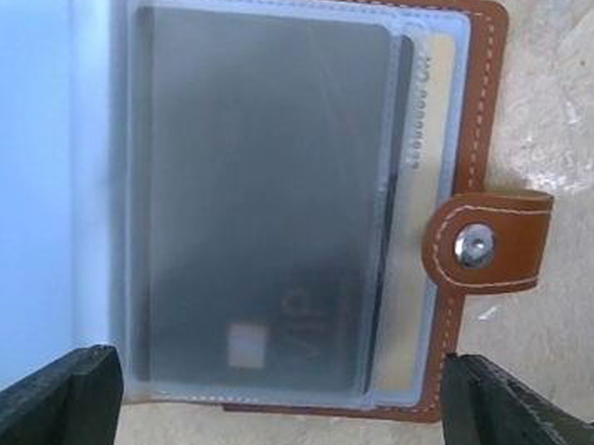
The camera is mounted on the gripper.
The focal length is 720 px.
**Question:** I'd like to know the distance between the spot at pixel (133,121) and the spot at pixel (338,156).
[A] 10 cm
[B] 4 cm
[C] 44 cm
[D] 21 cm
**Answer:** B

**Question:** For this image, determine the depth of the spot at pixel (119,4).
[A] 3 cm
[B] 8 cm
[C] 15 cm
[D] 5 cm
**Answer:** C

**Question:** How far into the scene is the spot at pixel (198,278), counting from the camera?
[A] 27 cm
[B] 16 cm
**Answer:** B

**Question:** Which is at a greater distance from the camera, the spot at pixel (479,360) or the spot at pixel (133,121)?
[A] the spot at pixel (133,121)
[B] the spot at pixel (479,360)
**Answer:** A

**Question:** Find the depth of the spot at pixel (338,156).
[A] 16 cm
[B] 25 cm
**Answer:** A

